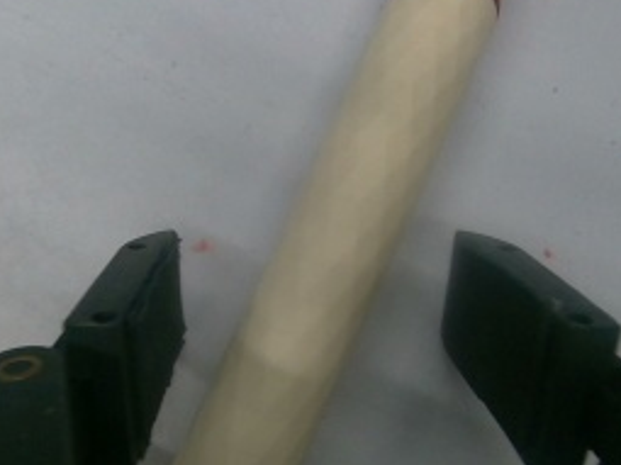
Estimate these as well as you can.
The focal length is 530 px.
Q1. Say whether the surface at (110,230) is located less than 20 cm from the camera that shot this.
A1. yes

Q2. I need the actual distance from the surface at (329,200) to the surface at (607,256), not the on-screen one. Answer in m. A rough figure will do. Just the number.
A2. 0.06

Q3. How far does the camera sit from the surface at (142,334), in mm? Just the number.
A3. 70

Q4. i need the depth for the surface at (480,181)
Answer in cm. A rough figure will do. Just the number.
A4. 12

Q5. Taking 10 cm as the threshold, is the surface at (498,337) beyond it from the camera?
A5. no

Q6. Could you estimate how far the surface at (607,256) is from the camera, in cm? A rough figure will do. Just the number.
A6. 12

